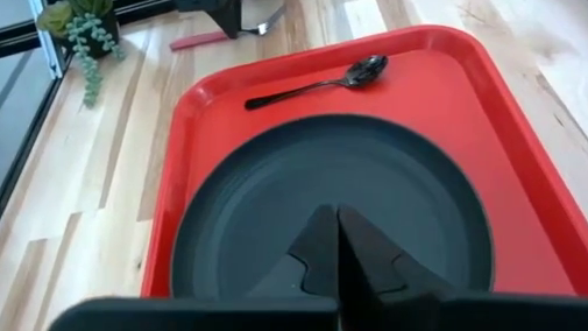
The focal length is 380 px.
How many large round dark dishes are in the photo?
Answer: Just one.
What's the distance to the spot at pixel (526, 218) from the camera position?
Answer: ~30.5 cm.
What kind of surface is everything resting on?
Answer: Everything rests on a light wooden surface with visible grain.
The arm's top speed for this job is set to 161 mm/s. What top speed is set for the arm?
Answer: 161 mm/s
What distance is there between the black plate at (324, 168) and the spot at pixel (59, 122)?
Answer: ~39.7 cm.
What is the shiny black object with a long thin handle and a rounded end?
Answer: It is a spoon.
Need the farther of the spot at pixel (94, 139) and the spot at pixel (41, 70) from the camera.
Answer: The spot at pixel (41, 70).
